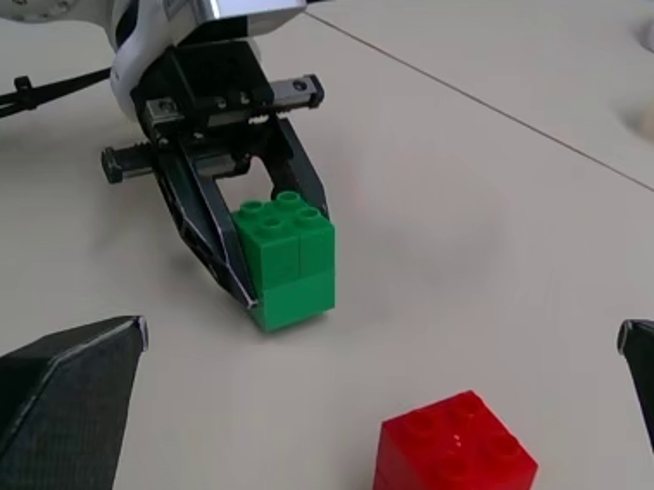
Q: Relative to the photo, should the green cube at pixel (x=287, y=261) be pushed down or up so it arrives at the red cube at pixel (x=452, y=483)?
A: down
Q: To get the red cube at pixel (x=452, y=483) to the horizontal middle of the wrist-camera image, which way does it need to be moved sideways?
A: left
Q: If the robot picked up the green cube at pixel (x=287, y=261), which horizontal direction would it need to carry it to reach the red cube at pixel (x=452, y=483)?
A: right
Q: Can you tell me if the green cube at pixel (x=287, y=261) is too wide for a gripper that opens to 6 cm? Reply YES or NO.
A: NO
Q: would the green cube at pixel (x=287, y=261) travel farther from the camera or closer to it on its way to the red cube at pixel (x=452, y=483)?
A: closer
